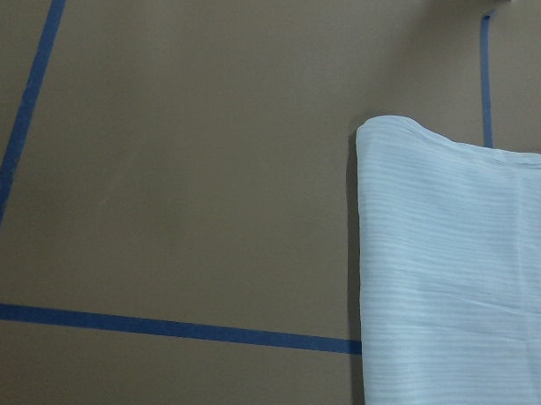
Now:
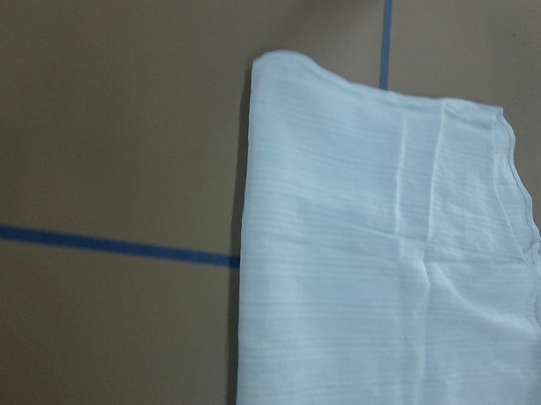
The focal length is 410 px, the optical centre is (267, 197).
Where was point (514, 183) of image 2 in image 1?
out of view
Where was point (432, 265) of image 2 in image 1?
out of view
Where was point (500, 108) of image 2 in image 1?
out of view
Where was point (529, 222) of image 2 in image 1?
out of view
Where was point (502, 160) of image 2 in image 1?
out of view
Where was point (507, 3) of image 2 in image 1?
out of view
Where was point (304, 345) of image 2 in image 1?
out of view
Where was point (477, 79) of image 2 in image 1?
out of view
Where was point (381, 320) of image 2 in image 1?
out of view
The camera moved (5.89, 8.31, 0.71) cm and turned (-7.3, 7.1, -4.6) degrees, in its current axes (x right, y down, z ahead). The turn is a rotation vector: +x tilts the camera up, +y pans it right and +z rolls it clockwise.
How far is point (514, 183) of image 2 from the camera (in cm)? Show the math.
Match in image 1: out of view, so can't triangulate
Estimated depth ~ 44.7 cm
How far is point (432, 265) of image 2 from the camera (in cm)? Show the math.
Match in image 1: out of view, so can't triangulate
Estimated depth ~ 38.9 cm
